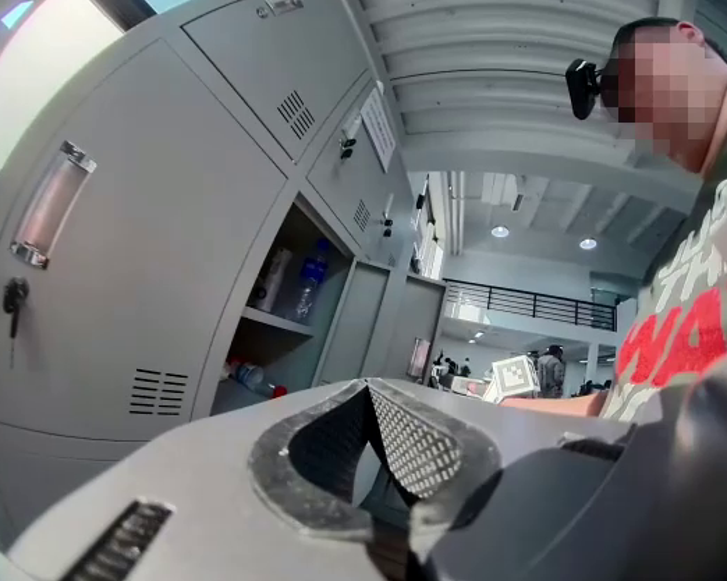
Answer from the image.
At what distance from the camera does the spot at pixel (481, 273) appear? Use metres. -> ~6.58 metres.
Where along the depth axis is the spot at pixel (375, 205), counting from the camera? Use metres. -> ~0.59 metres.
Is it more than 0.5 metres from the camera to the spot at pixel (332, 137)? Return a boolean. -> False
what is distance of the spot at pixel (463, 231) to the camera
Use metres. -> ~6.27 metres.
